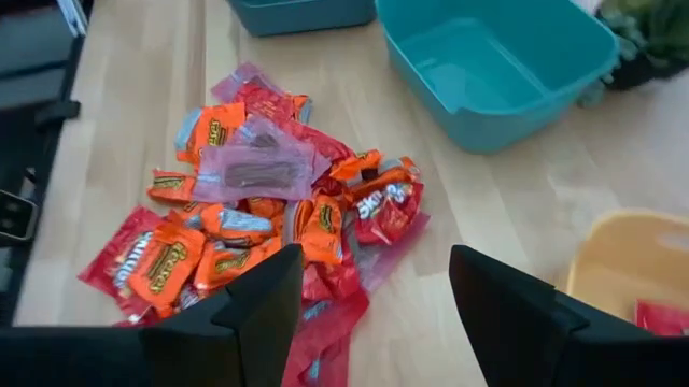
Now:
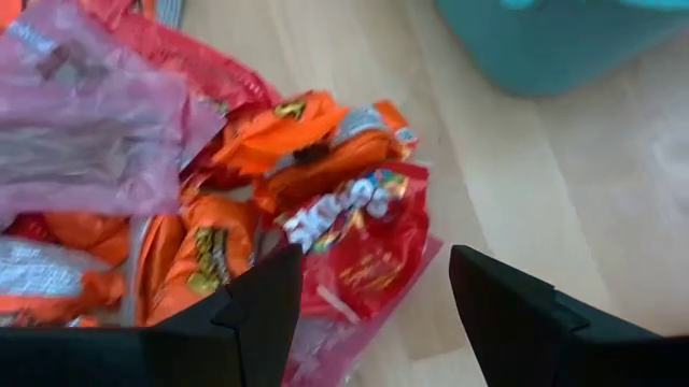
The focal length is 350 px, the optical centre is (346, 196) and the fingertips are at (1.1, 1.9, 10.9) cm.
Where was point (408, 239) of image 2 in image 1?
[412, 208]
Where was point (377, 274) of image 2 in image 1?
[398, 223]
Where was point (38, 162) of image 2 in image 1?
[253, 179]
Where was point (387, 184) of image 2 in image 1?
[403, 187]
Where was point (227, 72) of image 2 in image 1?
[331, 143]
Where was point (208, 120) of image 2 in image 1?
[323, 163]
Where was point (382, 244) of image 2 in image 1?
[401, 211]
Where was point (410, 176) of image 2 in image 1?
[414, 186]
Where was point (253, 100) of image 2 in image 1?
[342, 156]
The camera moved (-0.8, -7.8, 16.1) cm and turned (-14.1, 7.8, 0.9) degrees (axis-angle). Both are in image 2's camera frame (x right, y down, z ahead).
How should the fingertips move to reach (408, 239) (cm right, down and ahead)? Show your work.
Same point in image 1: (412, 208)
Lens distortion: small
Without the rotation = (412, 208) rotated by (14.1, -7.8, -0.9) degrees = (364, 120)
Shift in y = 120 - 239 = -119 px
Pixels from centre = 120 - 196 = -76 px
Depth = (focal length * move down - pixels from centre * move ahead) / shift = (350 * (-7.8) - (-76) * 16.1) / (-119) = (-2730 - (-1223.6)) / (-119) = -1506.4 / (-119) = 12.7 cm
Right of the camera = (x - centre x) * depth / focal length = (408 - 346) * 12.7 / 350 = 2.2 cm
Down from the camera = (y - centre y) * depth / focal length = (239 - 196) * 12.7 / 350 = 1.6 cm
From the fingertips = (right, down, depth) - fingertips = (2.2, 1.6, 12.7) - (1.1, 1.9, 10.9) = (1.1, -0.3, 1.8) cm
Between the fingers? no
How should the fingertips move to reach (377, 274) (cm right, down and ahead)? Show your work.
Same point in image 1: (398, 223)
Lens distortion: small
Without the rotation = (398, 223) rotated by (14.1, -7.8, -0.9) degrees = (350, 136)
Shift in y = 136 - 274 = -138 px
Pixels from centre = 136 - 196 = -60 px
Depth = (focal length * move down - pixels from centre * move ahead) / shift = (350 * (-7.8) - (-60) * 16.1) / (-138) = (-2730 - (-966)) / (-138) = -1764 / (-138) = 12.8 cm
Right of the camera = (x - centre x) * depth / focal length = (377 - 346) * 12.8 / 350 = 1.1 cm
Down from the camera = (y - centre y) * depth / focal length = (274 - 196) * 12.8 / 350 = 2.9 cm
From the fingertips = (right, down, depth) - fingertips = (1.1, 2.9, 12.8) - (1.1, 1.9, 10.9) = (0.0, 1.0, 1.9) cm
Between the fingers? maybe
